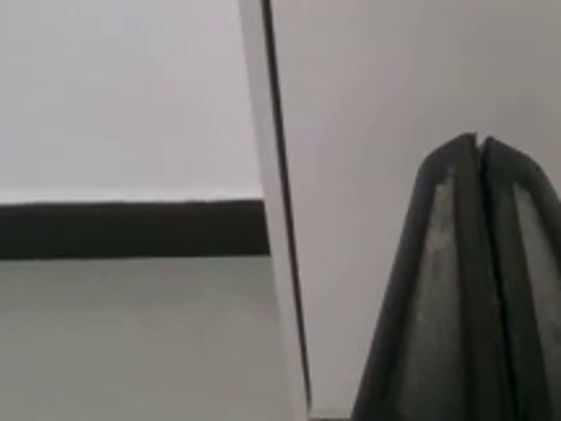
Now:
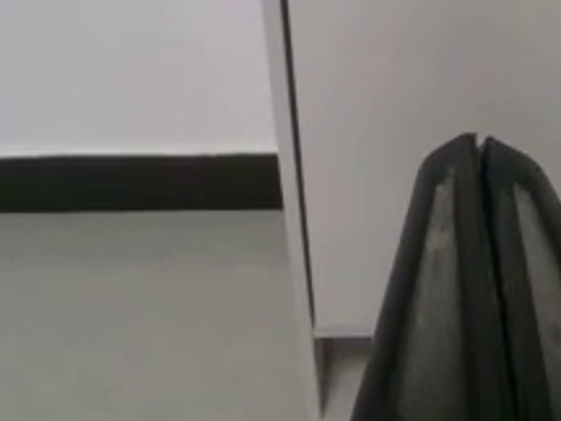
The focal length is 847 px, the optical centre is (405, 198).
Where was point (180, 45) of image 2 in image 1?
[165, 89]
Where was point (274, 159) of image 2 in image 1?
[260, 204]
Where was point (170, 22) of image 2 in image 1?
[154, 65]
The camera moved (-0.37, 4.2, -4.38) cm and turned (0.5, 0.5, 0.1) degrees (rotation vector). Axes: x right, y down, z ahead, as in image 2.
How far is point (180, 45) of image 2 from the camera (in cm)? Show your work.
Match in image 1: (165, 89)
Lens distortion: small
With the camera's turn undone = (165, 89) rotated by (-0.5, -0.5, -0.1) degrees = (157, 97)
Shift in y = 97 - 45 = 52 px
Pixels from centre = 97 - 198 = -101 px
Depth = (focal length · move down - pixels from centre · move ahead) / shift = (847 · 4.2 - (-101) · (-4.38)) / 52 = (3557.4 - 442.38) / 52 = 3115.02 / 52 = 59.9 cm
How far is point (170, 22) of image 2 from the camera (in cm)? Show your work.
Match in image 1: (154, 65)
Lens distortion: small
With the camera's turn undone = (154, 65) rotated by (-0.5, -0.5, -0.1) degrees = (146, 73)
Shift in y = 73 - 22 = 51 px
Pixels from centre = 73 - 198 = -125 px
Depth = (focal length · move down - pixels from centre · move ahead) / shift = (847 · 4.2 - (-125) · (-4.38)) / 51 = (3557.4 - 547.5) / 51 = 3009.9 / 51 = 59.0 cm
